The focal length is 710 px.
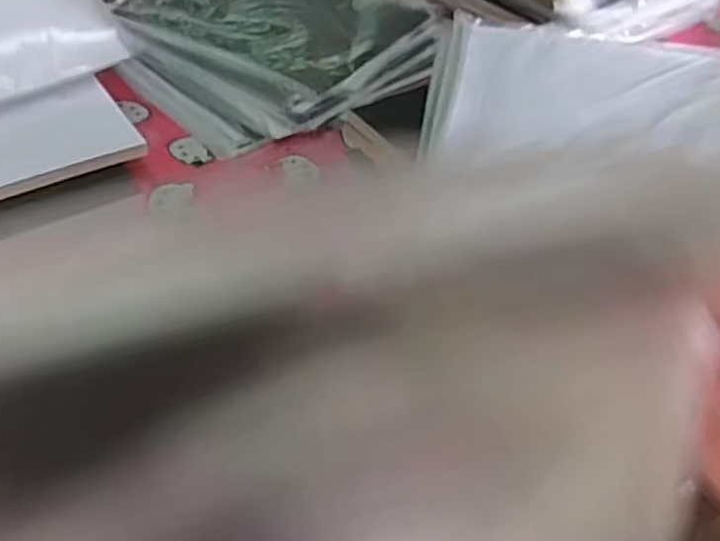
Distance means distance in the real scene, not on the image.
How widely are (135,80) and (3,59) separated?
22.2cm

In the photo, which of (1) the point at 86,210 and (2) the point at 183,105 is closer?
(1) the point at 86,210

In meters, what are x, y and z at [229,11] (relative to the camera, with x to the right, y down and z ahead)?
(-0.254, -0.497, 1.329)

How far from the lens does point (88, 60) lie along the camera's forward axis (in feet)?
3.451

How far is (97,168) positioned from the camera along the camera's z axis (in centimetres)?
96.9

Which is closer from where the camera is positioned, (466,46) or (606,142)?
(606,142)

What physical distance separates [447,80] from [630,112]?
22.8 centimetres

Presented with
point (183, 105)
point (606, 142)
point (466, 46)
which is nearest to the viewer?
point (606, 142)

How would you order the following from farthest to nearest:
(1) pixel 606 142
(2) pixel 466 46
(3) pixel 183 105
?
(3) pixel 183 105 > (2) pixel 466 46 > (1) pixel 606 142

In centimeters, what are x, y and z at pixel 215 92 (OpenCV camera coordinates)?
(-23.4, -28.5, 110.9)

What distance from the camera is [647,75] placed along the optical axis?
3.229 ft

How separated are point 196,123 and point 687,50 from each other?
718 mm

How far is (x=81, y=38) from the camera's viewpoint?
1037 millimetres

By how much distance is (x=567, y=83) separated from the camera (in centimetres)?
96.1

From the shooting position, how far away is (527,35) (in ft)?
3.372

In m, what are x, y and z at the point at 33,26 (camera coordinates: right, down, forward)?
(-0.483, -0.362, 1.000)

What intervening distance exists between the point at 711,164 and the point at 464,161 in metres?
0.265

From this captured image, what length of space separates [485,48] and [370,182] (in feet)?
0.782

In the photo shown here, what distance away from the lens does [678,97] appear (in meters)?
0.935

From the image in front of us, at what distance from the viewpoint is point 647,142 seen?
2.749ft

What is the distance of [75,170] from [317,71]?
0.435 meters

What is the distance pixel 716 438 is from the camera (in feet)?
1.022
